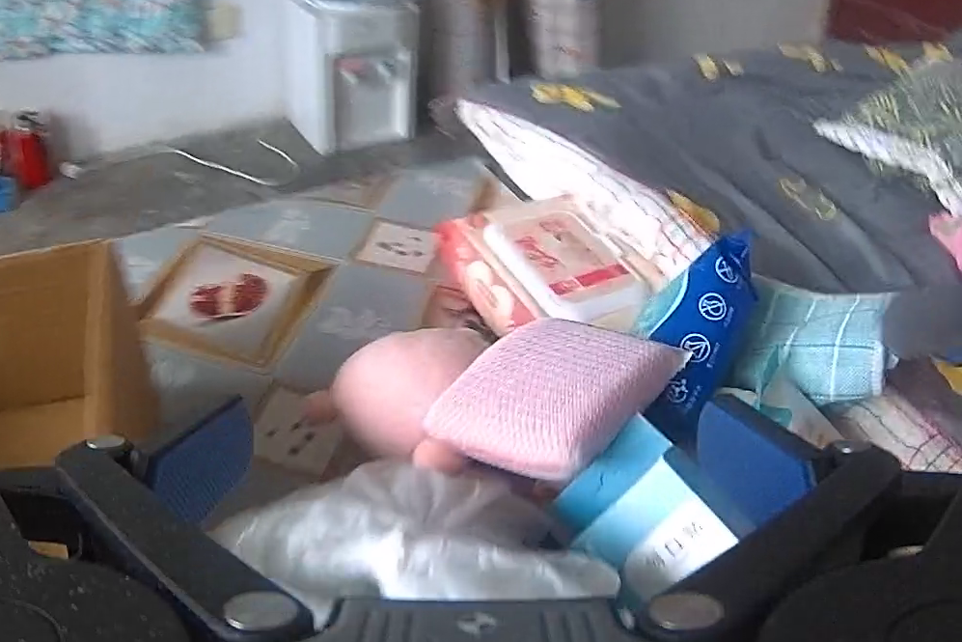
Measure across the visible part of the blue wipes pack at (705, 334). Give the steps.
Actual size: about 5.6 cm
Opposite edges: (644, 309), (739, 349)
Size in the image = sqrt((739 - 644)^2 + (349 - 309)^2) = 103 px
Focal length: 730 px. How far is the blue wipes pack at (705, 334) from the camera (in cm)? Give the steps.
Distance = focal length * actual size / size in the image = 730 * 5.6 / 103 = 39.7 cm
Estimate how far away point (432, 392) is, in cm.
35.4
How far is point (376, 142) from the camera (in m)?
1.85
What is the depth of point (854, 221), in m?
0.58
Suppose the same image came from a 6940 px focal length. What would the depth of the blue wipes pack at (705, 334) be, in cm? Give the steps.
Distance = focal length * actual size / size in the image = 6940 * 5.6 / 103 = 377.3 cm
